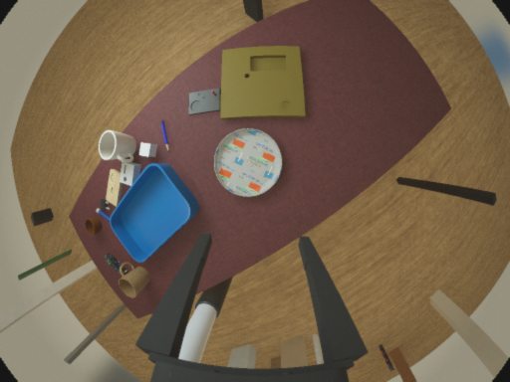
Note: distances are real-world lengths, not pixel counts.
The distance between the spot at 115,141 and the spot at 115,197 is 21.8 centimetres.
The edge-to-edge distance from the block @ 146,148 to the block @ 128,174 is 3.7 centimetres.
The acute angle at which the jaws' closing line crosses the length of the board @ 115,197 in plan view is 71°.
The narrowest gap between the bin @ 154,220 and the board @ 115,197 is 2.1 centimetres.
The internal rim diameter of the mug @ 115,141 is 7.6 centimetres.
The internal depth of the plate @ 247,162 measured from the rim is 1.6 centimetres.
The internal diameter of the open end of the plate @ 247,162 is 17.0 centimetres.
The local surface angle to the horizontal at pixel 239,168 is 0°.
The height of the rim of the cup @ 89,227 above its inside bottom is 4.5 centimetres.
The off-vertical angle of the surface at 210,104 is 89°.
